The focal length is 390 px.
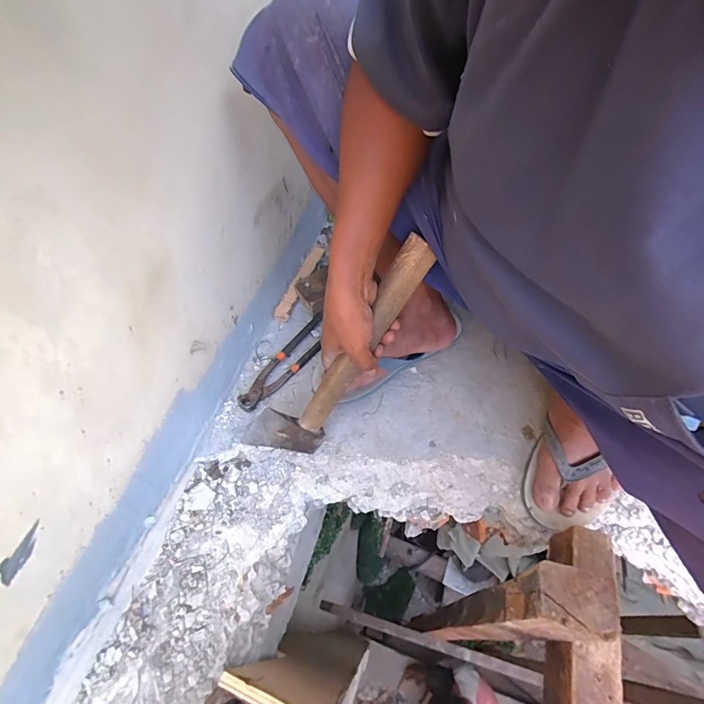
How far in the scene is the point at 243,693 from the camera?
1.219ft

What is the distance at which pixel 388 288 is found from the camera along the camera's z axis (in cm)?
44.0

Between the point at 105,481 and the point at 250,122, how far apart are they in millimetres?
456

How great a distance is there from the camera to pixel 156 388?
1.501 ft

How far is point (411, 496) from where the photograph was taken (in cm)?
56.1

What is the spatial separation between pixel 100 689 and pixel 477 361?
65.1 centimetres

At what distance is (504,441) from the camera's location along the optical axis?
0.565 m

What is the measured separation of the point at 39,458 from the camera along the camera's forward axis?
1.102 feet

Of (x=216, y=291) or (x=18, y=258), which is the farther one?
(x=216, y=291)

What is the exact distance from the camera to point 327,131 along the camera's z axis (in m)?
0.414

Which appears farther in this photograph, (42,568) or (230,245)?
(230,245)

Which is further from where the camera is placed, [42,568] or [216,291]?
[216,291]

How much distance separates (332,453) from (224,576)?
0.705 ft

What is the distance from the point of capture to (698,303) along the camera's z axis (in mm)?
165

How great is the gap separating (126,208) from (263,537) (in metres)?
0.453

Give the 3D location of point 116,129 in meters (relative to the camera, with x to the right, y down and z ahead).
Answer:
(-0.225, -0.212, 0.371)

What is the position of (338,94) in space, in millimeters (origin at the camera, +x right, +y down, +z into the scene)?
(-14, -262, 395)

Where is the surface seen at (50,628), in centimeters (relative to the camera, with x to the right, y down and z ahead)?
(-30.0, 27.4, 38.5)

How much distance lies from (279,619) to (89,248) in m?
0.633

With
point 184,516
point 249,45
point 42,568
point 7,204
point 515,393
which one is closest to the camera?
point 7,204

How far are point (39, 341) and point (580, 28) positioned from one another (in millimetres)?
401

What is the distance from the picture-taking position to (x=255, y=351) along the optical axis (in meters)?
0.661

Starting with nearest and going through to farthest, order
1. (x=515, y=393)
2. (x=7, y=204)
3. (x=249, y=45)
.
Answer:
(x=7, y=204)
(x=249, y=45)
(x=515, y=393)
